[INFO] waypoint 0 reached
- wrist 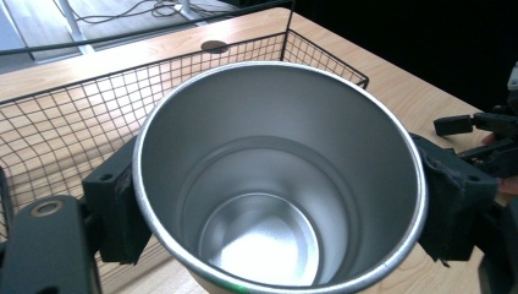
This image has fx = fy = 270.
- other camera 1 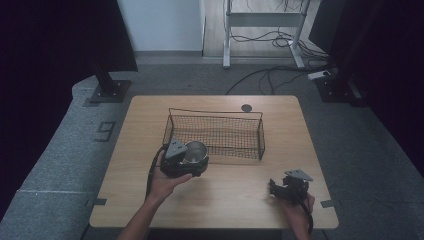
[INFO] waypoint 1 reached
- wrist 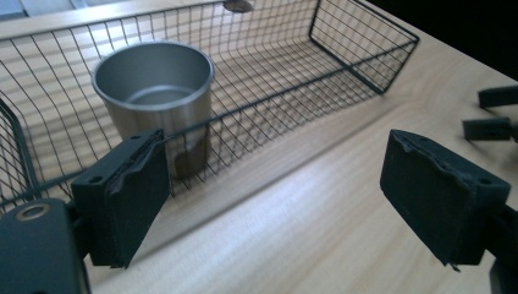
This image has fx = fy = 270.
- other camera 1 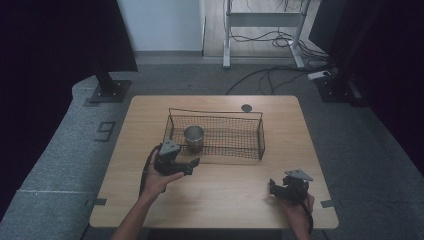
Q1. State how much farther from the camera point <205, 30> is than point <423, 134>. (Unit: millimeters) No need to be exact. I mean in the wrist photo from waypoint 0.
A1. With point <423, 134> set to zero depth, point <205, 30> sits at 145 mm.

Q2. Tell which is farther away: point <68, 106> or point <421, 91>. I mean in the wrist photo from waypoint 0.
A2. When point <68, 106> and point <421, 91> are compared by camera distance, the farther is point <421, 91>.

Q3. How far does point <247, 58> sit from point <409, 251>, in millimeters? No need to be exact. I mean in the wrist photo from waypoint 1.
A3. Going straight from point <409, 251> to point <247, 58> covers 276 mm.

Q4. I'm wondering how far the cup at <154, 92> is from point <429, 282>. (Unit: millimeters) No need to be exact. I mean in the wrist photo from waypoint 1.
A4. The real-world distance between point <429, 282> and the cup at <154, 92> is approximately 264 mm.

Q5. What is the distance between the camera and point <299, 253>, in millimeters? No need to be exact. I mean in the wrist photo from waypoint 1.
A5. By my estimate, point <299, 253> is 200 mm from the camera.

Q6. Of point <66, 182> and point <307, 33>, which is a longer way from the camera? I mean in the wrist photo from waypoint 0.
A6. Between point <66, 182> and point <307, 33>, the object deeper in the scene is point <307, 33>.

